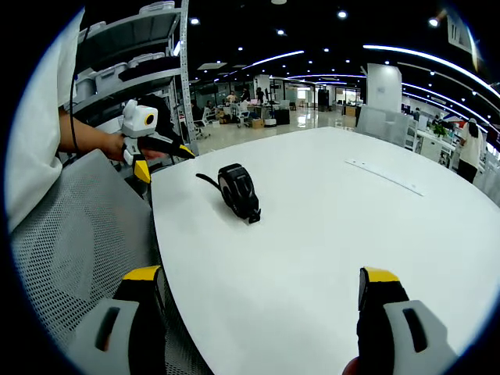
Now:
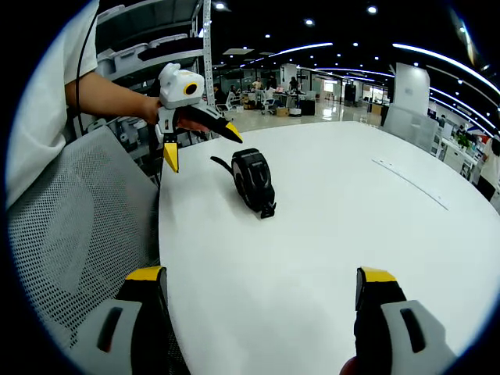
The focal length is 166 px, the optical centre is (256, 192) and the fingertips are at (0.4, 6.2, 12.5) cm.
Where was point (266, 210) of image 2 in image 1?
[253, 216]
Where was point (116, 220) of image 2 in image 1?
[116, 238]
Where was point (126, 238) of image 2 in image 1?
[129, 254]
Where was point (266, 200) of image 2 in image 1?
[251, 207]
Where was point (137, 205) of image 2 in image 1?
[134, 223]
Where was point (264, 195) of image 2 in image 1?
[249, 203]
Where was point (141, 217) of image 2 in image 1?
[140, 235]
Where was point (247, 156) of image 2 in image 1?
[232, 171]
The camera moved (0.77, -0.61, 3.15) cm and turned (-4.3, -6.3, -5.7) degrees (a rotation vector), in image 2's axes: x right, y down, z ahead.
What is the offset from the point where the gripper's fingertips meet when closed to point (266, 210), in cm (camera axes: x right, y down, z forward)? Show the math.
Same point in image 1: (253, 216)
Lens distortion: small
With the camera's turn undone = (253, 216) rotated by (4.3, 6.3, 5.7) degrees = (269, 204)
Parallax in y = 204 - 210 = -6 px, too small to triangulate
Estimated depth ≈ 24.9 cm
Right of the camera = (x - centre x) × depth / focal length = (266 - 256) × 24.9 / 166 = 1.5 cm
Down from the camera = (y - centre y) × depth / focal length = (210 - 192) × 24.9 / 166 = 2.7 cm
From the fingertips = (right, down, depth) - fingertips = (1.5, 2.7, 24.9) - (0.4, 6.2, 12.5) = (1.1, -3.5, 12.4) cm
Between the fingers? no
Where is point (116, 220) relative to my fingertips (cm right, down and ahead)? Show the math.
Same point in image 1: (116, 238)
Lens distortion: large, but it mostly cancels out here
With the camera's turn undone = (116, 238) rotated by (4.3, 6.3, 5.7) degrees = (143, 210)
Parallax in x = 143 - 116 = 27 px
Pixels from centre = 143 - 256 = -113 px
Depth = (focal length × move right - pixels from centre × move ahead) / parallax = (166 × 0.77 - (-113) × 3.15) / 27 = (127.82 - (-355.95)) / 27 = 483.77 / 27 = 17.9 cm
Right of the camera ≈ -20.8 cm
Down from the camera ≈ 4.2 cm
From the fingertips = (right, down, depth) - fingertips = (-20.8, 4.2, 17.9) - (0.4, 6.2, 12.5) = (-21.2, -2.0, 5.4) cm
Between the fingers? no
